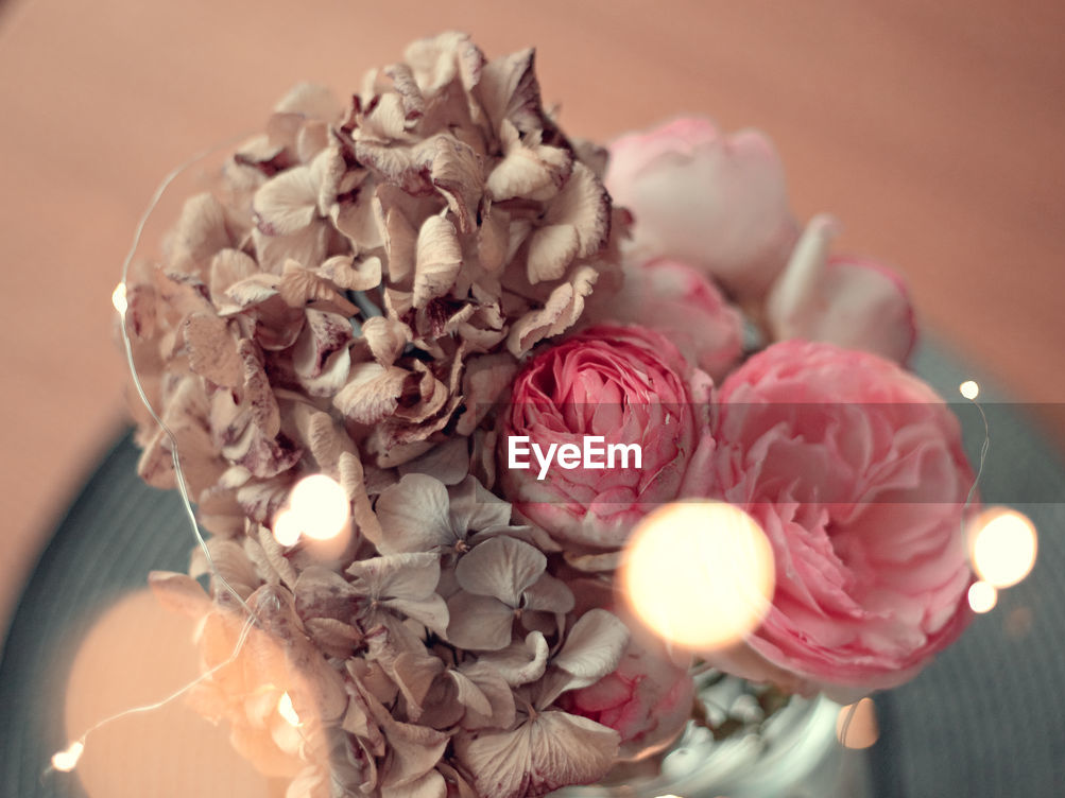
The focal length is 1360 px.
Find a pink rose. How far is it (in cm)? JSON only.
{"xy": [845, 513], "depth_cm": 30.7}
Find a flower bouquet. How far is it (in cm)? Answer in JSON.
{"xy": [527, 448], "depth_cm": 28.6}
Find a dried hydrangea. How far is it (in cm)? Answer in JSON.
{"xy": [387, 406], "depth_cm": 27.0}
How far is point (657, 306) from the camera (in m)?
0.32
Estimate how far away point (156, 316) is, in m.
0.30
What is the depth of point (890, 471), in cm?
30.4
